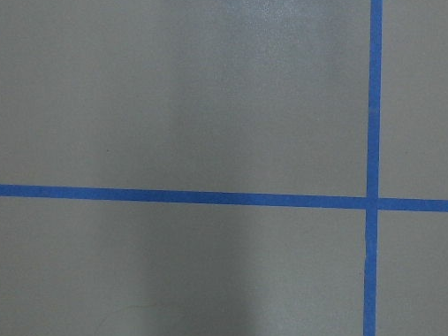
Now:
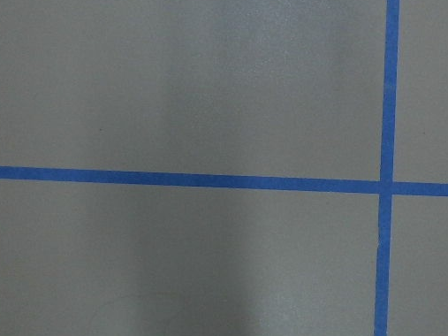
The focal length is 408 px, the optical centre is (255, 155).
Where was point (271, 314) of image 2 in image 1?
[266, 323]
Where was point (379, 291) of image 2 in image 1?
[367, 300]
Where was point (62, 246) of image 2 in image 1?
[71, 259]
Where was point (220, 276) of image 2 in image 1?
[218, 287]
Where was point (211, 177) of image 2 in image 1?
[210, 194]
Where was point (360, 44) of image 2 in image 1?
[346, 71]
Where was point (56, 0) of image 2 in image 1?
[68, 32]
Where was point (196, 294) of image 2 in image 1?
[196, 304]
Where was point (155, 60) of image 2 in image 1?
[159, 87]
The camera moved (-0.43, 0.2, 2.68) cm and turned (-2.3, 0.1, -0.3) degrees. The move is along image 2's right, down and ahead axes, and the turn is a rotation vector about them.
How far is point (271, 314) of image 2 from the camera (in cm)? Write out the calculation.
Same point in image 1: (266, 323)
Lens distortion: small
Without the rotation = (266, 323) rotated by (2.3, -0.1, 0.3) degrees = (264, 304)
Parallax in y = 304 - 314 = -10 px
Pixels from centre = 304 - 155 = 149 px
Depth = (focal length * move down - pixels from centre * move ahead) / parallax = (408 * 0.2 - 149 * 2.68) / (-10) = (81.6 - 399.32) / (-10) = -317.72 / (-10) = 31.8 cm
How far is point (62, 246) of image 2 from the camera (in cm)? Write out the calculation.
Same point in image 1: (71, 259)
Lens distortion: small
Without the rotation = (71, 259) rotated by (2.3, -0.1, 0.3) degrees = (71, 241)
Parallax in x = 71 - 62 = 9 px, too small to triangulate
Estimated depth ≈ 32.8 cm
